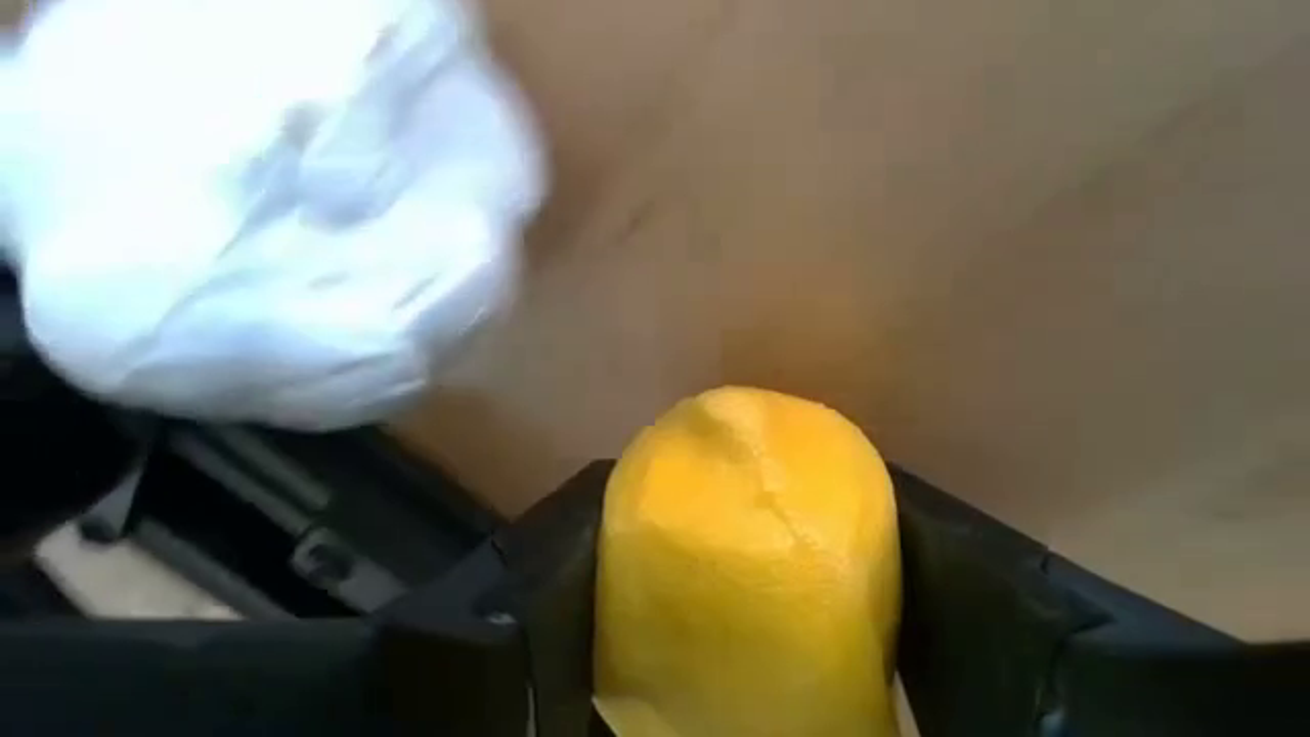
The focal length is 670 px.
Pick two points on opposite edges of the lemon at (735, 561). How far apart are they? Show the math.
True size ~ 3.7 cm
Edges: (600, 561), (899, 561)
Size in the image = 899 - 600 = 299 px
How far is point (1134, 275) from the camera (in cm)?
9.6
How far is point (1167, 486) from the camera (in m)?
0.111
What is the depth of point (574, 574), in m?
0.077
